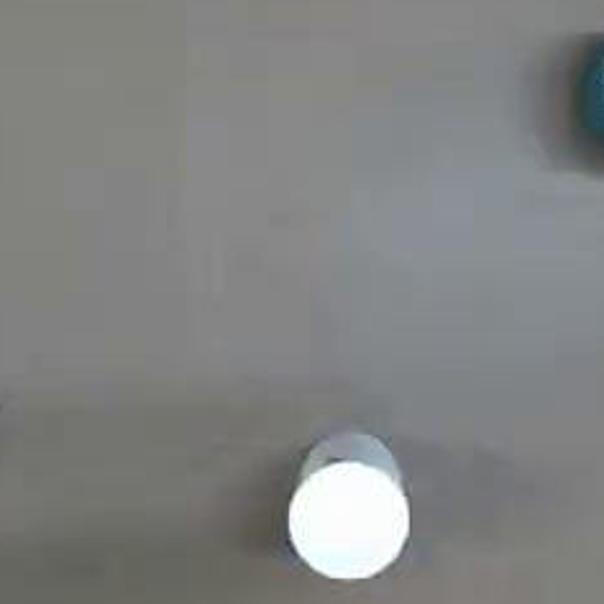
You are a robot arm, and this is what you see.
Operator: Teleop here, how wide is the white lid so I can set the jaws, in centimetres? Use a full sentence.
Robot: The real-world width of the white lid is close to 5.7 cm.
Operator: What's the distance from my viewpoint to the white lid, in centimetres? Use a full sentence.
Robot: The distance between the lens and the white lid is 48.0 cm.
